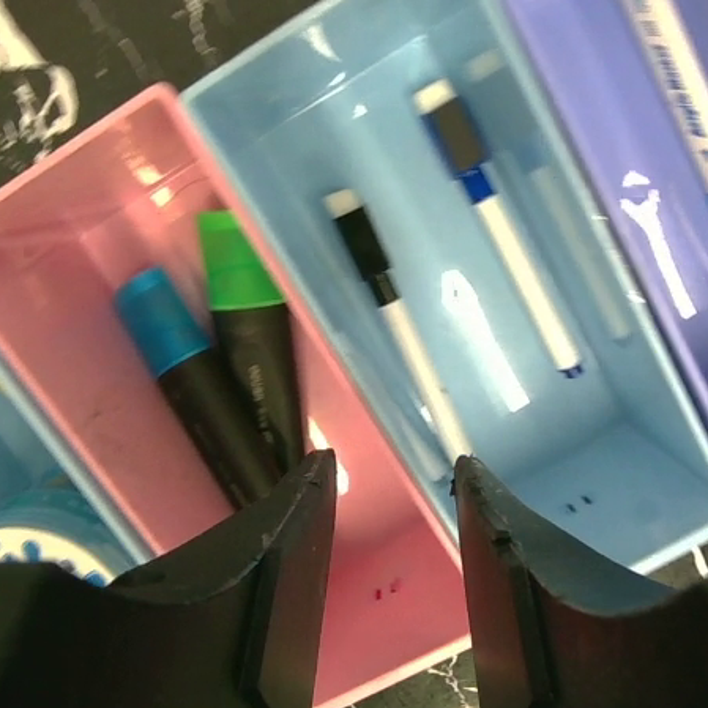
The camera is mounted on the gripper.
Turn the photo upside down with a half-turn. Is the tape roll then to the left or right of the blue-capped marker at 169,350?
Right

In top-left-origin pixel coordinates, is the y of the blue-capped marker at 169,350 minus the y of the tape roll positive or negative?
Negative

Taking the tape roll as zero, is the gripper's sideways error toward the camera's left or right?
Right

